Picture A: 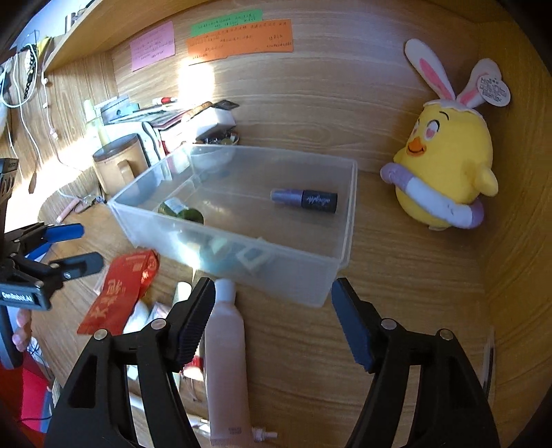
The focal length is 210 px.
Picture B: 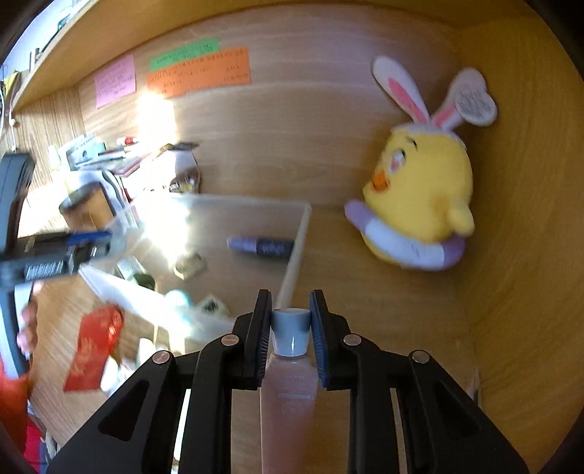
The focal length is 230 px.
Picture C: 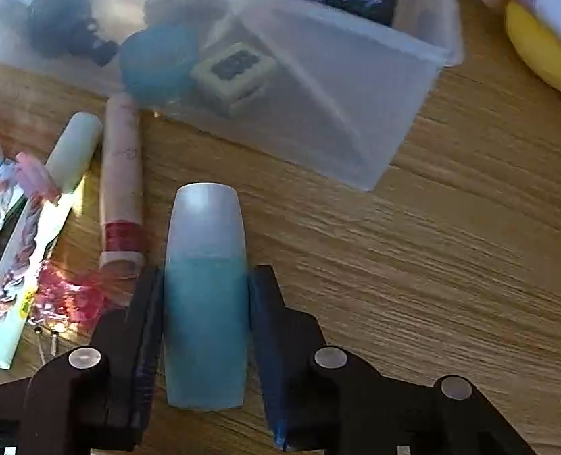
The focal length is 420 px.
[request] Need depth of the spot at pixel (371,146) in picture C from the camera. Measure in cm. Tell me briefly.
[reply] The camera is 15.1 centimetres from the spot at pixel (371,146) in picture C.
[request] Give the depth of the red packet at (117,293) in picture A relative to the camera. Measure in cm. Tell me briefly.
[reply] Maybe 15.9 centimetres.
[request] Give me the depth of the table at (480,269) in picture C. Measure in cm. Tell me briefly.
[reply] I'd say 16.0 centimetres.
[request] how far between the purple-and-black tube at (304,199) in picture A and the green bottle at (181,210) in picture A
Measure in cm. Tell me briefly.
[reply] Estimated: 14.8 centimetres.
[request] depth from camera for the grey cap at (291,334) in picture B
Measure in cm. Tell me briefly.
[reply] 10.0 centimetres or so.
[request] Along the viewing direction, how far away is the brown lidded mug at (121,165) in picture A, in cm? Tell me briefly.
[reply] I'd estimate 24.6 centimetres.
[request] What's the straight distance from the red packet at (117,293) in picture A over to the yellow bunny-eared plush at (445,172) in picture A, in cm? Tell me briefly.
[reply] Roughly 36.1 centimetres.
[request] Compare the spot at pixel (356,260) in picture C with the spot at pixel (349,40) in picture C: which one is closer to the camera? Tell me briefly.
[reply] The spot at pixel (349,40) in picture C is nearer.
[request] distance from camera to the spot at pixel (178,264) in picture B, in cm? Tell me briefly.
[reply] About 28.3 centimetres.
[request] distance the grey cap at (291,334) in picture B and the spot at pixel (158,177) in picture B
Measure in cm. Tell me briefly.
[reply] Close to 34.4 centimetres.
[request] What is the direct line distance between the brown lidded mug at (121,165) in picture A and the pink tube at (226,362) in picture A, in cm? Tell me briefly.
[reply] approx 29.2 centimetres
